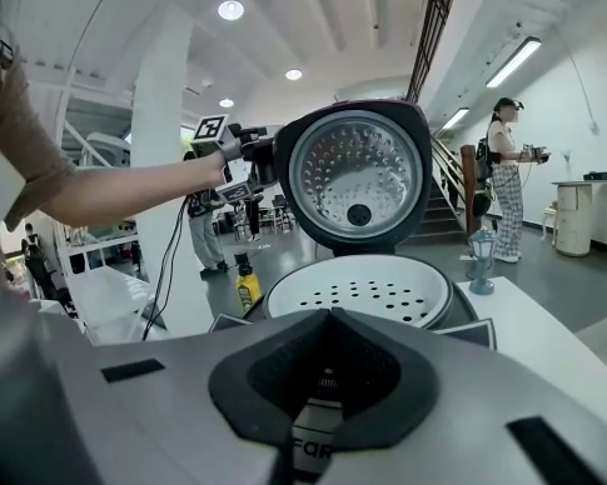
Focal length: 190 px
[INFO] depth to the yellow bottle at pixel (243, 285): 0.49 m
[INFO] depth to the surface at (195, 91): 5.49 m
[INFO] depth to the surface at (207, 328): 1.26 m
